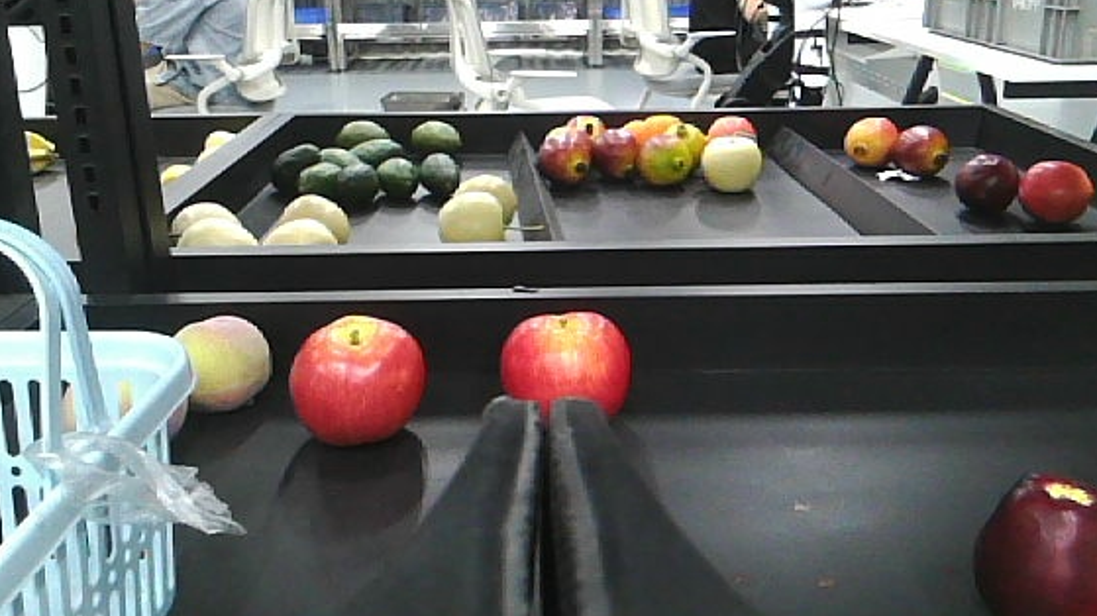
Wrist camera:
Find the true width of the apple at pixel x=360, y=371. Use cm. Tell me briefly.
A gripper closing on the apple at pixel x=360, y=371 needs an opening of about 9.6 cm.
